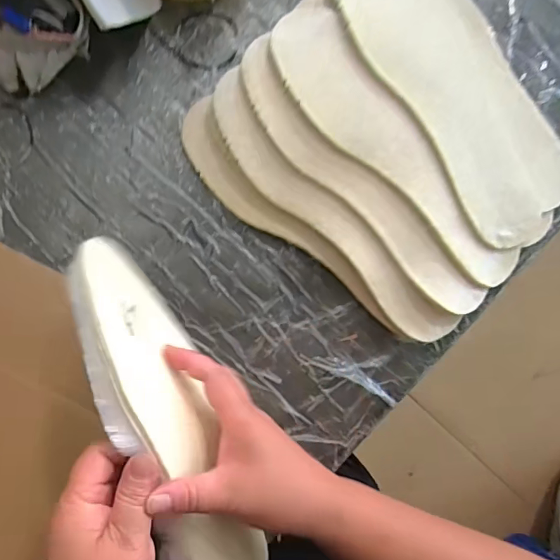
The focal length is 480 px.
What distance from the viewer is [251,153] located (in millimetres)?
410

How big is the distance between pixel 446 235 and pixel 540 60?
18.6cm

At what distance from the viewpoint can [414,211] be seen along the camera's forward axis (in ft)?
1.332

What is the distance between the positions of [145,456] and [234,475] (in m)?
0.055

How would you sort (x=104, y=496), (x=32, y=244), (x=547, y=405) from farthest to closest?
(x=547, y=405) > (x=32, y=244) > (x=104, y=496)

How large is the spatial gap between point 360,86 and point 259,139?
0.292 feet

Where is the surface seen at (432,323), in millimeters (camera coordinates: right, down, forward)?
(126, 38, 410)

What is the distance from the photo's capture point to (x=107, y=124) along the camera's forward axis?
419 mm

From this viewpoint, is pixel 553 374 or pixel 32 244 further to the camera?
pixel 553 374

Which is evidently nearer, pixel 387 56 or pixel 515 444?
pixel 387 56

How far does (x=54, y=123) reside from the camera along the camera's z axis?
0.413 m

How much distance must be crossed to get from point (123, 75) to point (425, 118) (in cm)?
25.9

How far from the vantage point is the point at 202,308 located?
414 millimetres

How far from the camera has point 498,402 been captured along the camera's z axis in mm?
1387

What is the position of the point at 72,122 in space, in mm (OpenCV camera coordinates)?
(-181, -136, 415)

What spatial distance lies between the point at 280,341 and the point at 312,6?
0.916ft

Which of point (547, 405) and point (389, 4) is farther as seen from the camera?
point (547, 405)

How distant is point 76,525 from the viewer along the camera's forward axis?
24.3 centimetres

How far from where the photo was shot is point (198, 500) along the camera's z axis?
0.267m

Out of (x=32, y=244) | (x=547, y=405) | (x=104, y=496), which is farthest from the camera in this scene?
(x=547, y=405)

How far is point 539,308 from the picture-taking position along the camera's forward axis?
1424 mm

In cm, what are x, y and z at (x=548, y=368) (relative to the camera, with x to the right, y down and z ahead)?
(71.2, 24.2, 133.2)

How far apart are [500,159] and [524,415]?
112.4 cm
